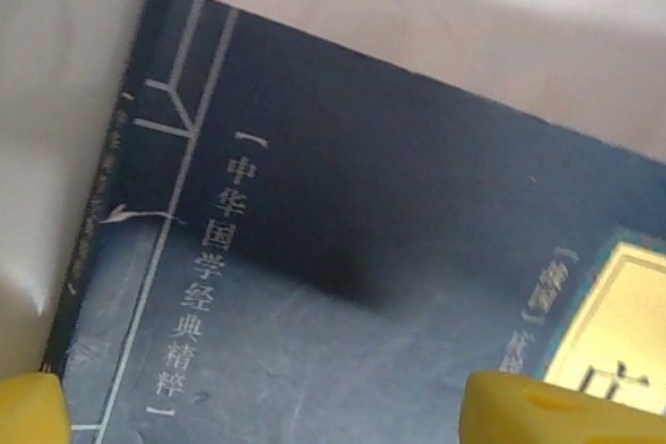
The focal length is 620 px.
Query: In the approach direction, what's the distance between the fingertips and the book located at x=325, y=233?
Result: about 0.5in
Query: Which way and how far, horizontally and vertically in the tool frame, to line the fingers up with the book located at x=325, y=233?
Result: right by 0.4in; up by 0.9in
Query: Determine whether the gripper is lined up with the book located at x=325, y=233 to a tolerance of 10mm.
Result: no
